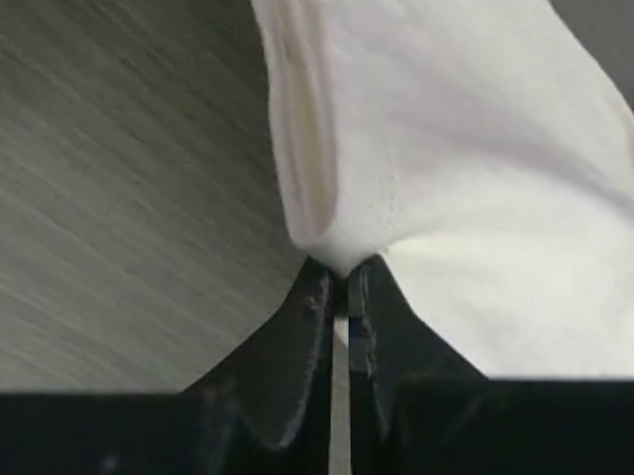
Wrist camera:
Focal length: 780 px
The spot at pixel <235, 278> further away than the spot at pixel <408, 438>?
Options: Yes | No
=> Yes
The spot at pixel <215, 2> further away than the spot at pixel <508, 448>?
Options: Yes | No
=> Yes
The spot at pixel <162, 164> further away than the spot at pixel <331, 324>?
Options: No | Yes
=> Yes
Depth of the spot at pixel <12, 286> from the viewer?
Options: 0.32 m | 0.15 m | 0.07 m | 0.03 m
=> 0.32 m
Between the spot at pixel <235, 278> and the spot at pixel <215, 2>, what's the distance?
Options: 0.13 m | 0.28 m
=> 0.13 m
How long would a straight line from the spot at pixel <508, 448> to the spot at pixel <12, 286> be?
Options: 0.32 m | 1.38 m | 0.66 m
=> 0.32 m
